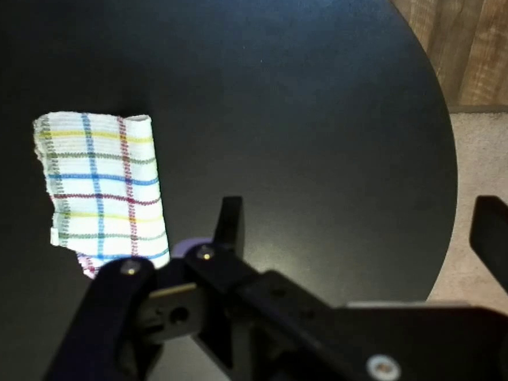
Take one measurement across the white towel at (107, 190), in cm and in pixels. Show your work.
True span: about 13.5 cm
Endpoints: (50, 198), (159, 183)
Span in the image = sqrt((159 - 50)^2 + (198 - 183)^2) = 110 px
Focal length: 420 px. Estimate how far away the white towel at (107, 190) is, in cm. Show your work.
Distance from the camera = focal length * true span / span in the image = 420 * 13.5 / 110 = 51.5 cm
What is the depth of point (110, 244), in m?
0.560
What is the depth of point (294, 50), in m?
0.504
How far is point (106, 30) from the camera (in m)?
0.460
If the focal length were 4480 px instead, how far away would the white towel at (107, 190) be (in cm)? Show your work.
Distance from the camera = focal length * true span / span in the image = 4480 * 13.5 / 110 = 549.8 cm
